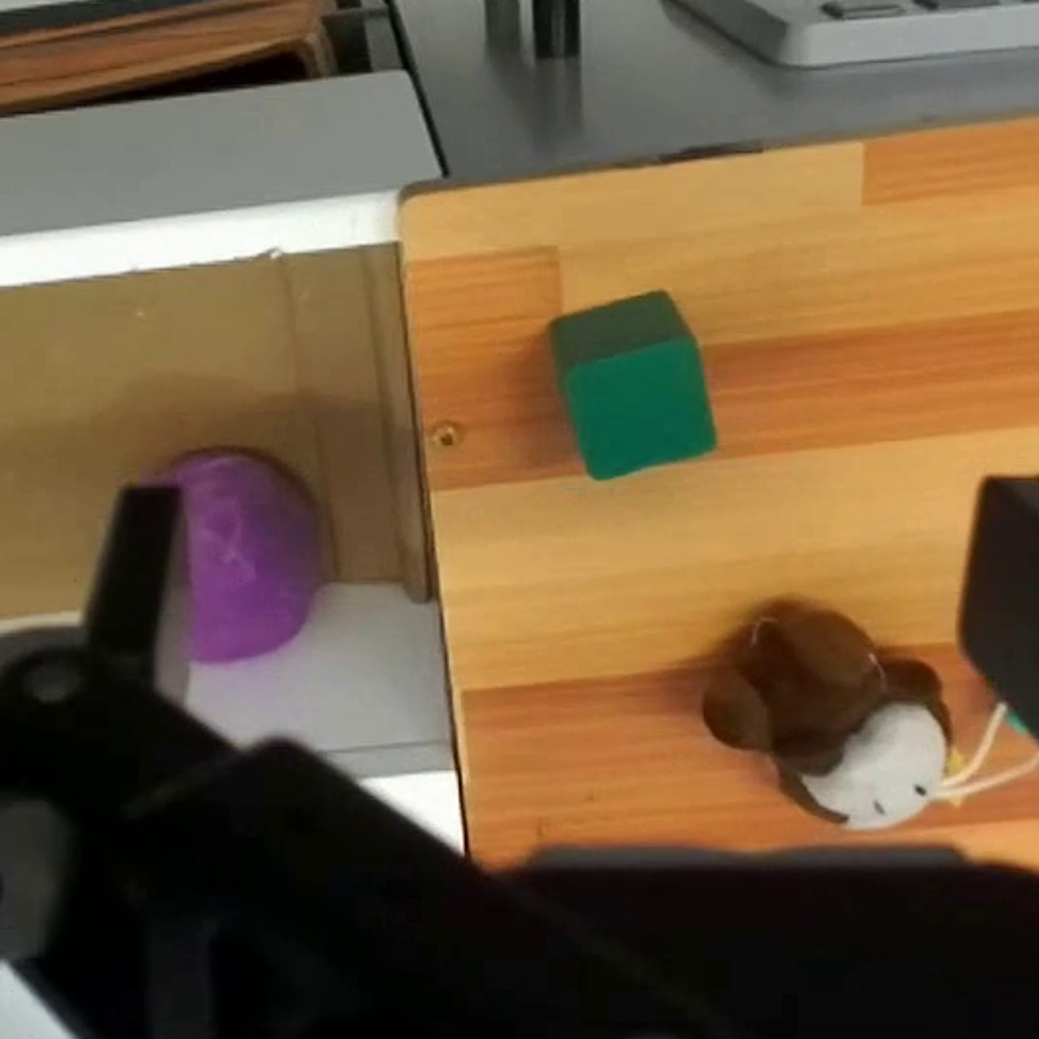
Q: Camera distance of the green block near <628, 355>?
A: 322 mm
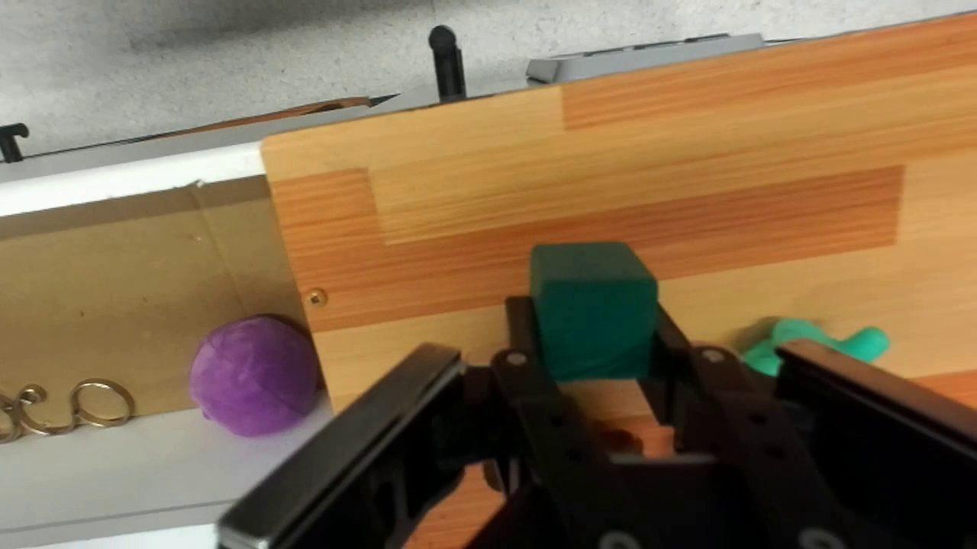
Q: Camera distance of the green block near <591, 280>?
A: 143 mm
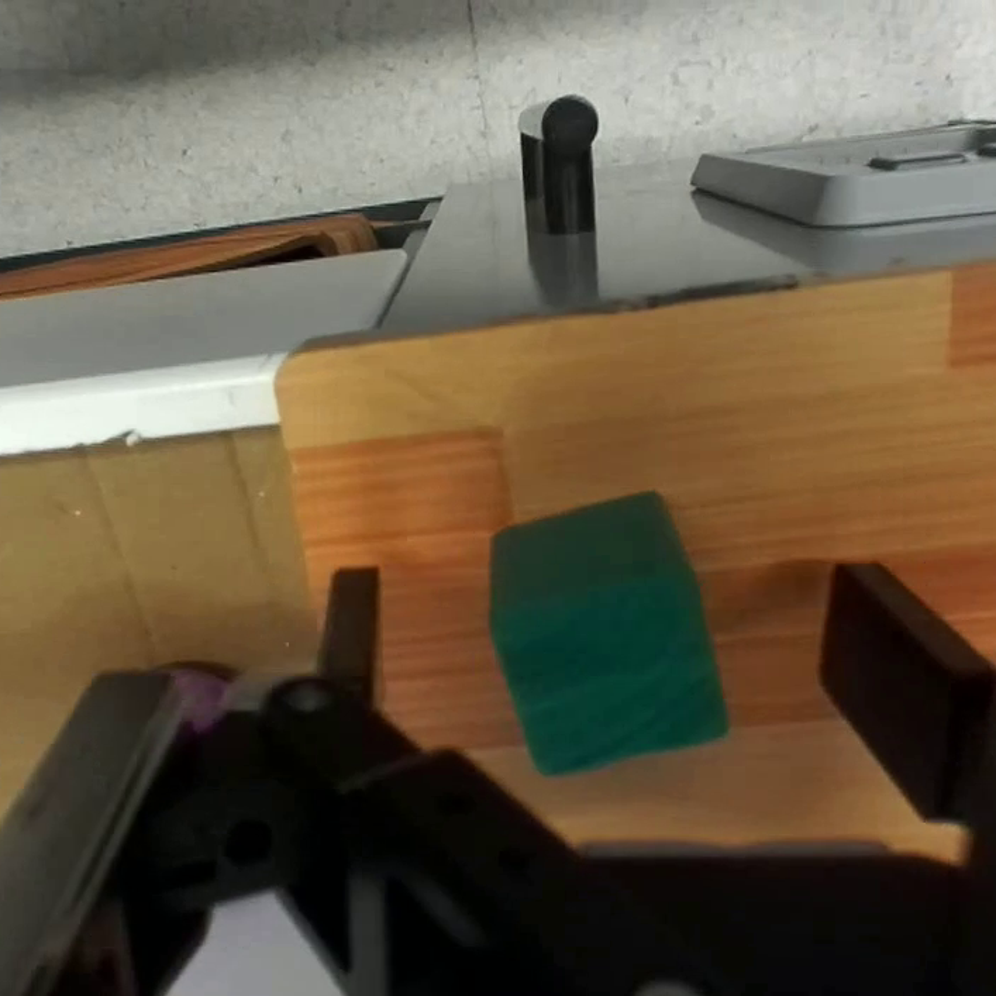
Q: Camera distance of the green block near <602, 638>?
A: 149 mm
